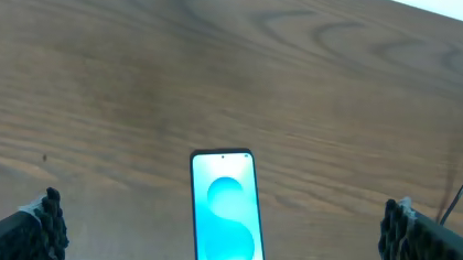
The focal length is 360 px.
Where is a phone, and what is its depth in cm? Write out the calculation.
Pixel: (229, 257)
Opposite edges: (194, 225), (259, 221)
Span in the image = sqrt((259 - 194)^2 + (225 - 221)^2) = 65 px
Real span: about 7.3 cm
Distance = focal length * real span / span in the image = 360 * 7.3 / 65 = 40.4 cm
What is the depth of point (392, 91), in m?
0.530
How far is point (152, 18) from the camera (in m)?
0.456
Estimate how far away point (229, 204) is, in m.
0.399
